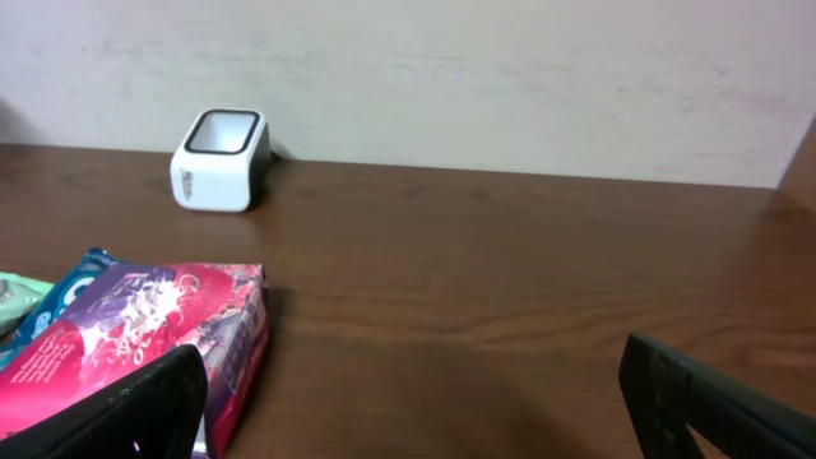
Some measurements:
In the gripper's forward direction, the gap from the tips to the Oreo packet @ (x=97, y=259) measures 22 cm.
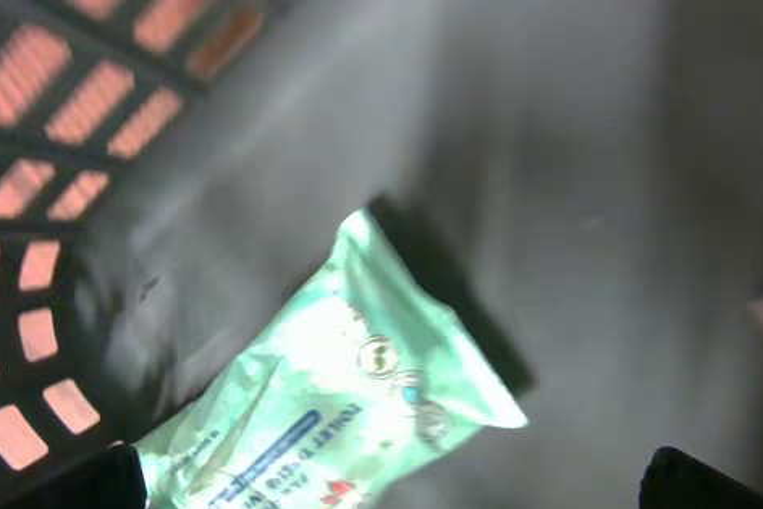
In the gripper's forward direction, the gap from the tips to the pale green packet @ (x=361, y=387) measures 7 cm.
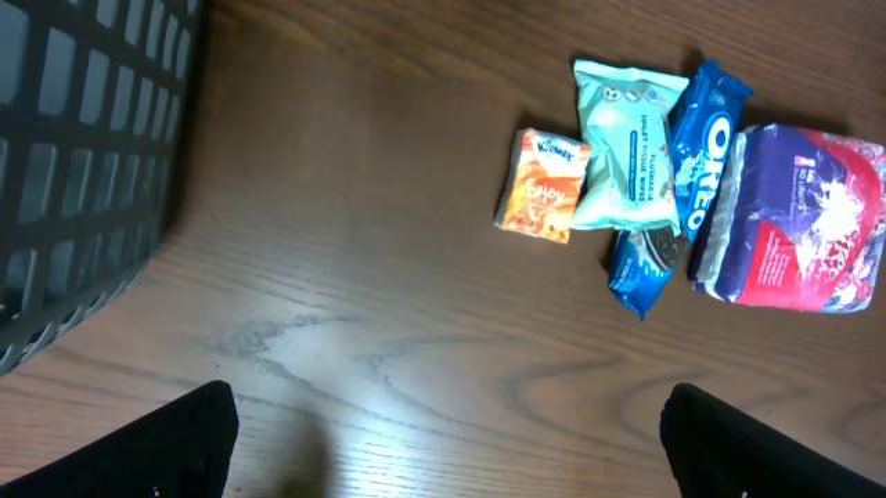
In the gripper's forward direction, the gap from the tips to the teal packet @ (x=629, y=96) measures 26 cm.
